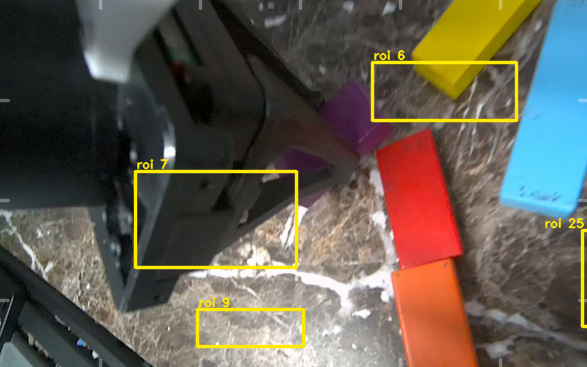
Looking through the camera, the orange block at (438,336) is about 13.1 centimeters away.
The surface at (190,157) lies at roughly 7.0 centimeters from the camera.
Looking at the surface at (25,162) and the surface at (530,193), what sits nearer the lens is the surface at (25,162).
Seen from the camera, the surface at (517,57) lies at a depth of 16.2 centimeters.
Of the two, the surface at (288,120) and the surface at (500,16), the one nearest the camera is the surface at (288,120).
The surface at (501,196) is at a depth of 13.5 centimeters.
